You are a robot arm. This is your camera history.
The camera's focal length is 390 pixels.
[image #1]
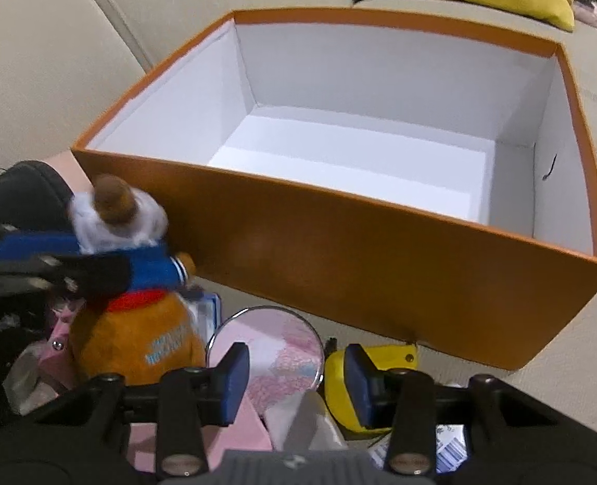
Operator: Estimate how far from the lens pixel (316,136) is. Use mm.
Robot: 353 mm
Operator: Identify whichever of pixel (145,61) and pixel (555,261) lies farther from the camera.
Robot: pixel (145,61)
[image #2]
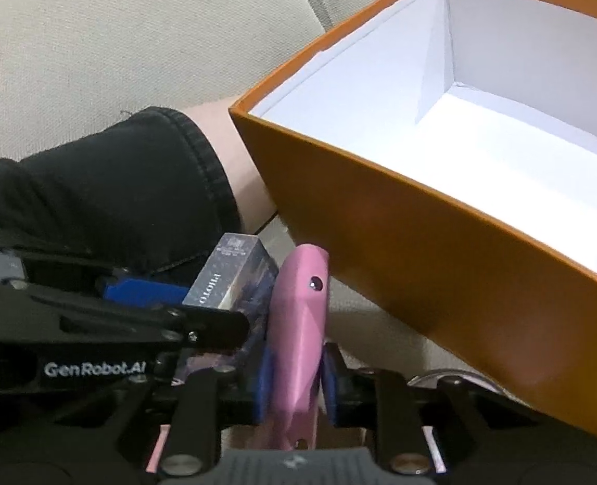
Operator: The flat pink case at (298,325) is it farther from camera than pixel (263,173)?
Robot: no
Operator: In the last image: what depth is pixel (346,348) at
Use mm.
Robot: 204 mm
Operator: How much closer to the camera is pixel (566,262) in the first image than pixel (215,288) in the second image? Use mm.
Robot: 65 mm
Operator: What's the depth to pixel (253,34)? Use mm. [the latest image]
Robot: 305 mm
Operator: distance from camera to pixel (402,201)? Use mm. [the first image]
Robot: 288 mm
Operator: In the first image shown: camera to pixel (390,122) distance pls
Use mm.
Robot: 350 mm
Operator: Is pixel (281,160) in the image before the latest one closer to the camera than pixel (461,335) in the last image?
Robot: no
